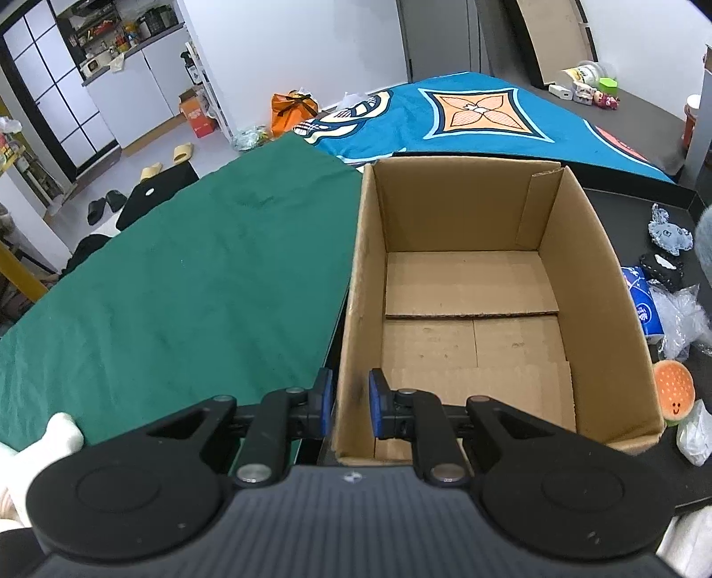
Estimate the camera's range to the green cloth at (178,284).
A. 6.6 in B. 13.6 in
B
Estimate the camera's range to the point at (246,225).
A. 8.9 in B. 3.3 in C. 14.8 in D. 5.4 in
C
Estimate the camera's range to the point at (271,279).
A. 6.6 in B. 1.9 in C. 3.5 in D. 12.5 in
D
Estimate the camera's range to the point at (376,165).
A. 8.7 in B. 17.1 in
A
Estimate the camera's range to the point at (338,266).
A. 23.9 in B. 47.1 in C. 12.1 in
C
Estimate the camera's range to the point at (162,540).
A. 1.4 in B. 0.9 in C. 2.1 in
A
